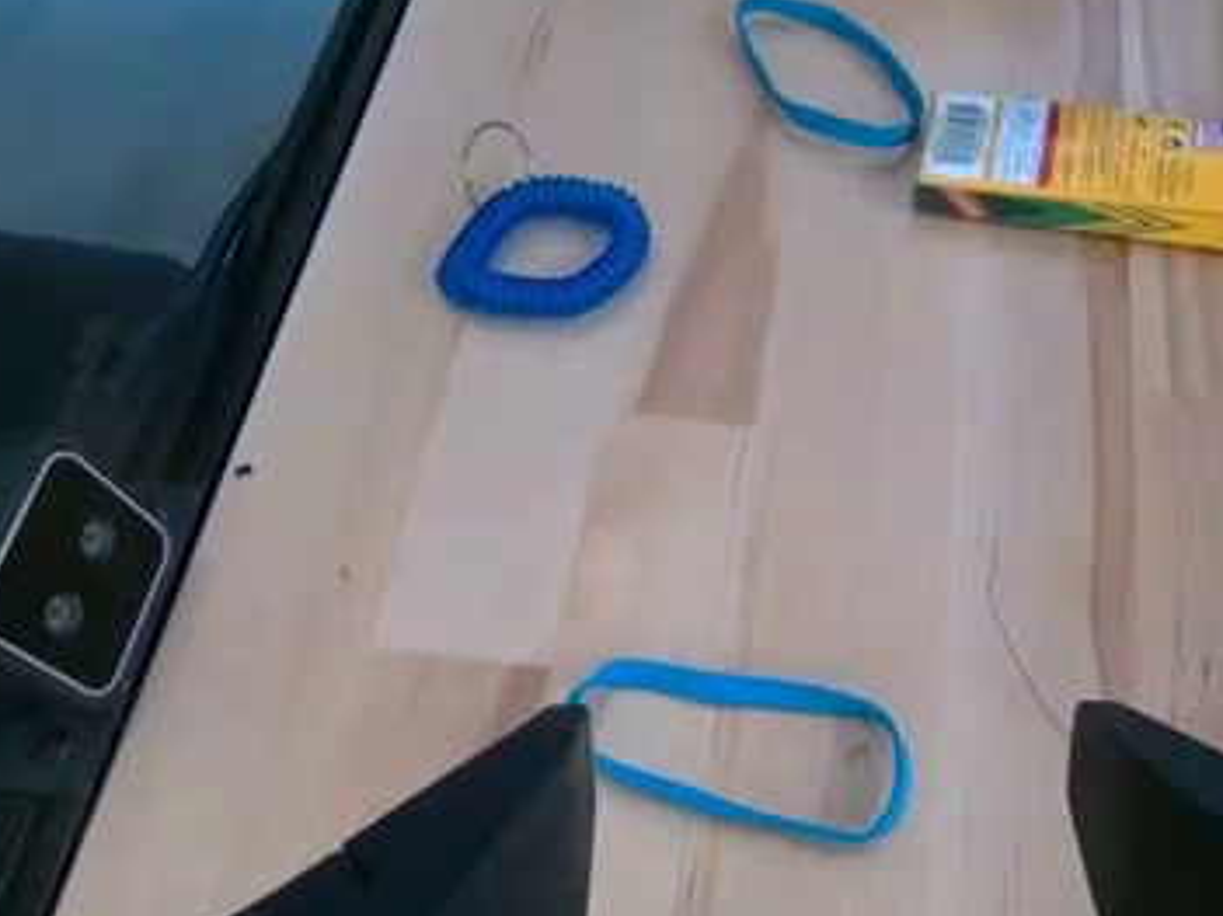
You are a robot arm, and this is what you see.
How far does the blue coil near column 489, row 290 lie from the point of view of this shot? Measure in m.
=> 0.300 m
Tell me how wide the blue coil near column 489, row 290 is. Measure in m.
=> 0.054 m
